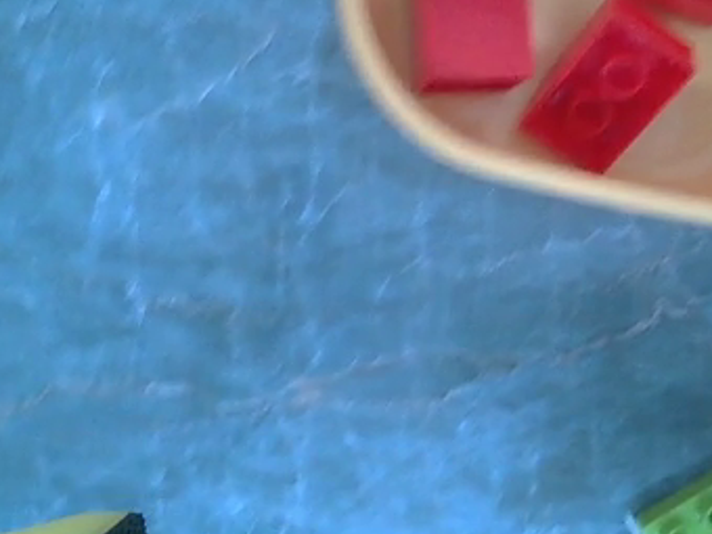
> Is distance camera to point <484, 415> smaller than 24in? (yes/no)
Yes.
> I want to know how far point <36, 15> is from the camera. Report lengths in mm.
Approximately 253mm.
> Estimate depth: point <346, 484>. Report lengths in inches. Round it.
Approximately 11in.
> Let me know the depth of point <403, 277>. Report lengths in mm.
Approximately 268mm.
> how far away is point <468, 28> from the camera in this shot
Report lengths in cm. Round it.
Approximately 23cm.
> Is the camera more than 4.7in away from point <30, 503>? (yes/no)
Yes.
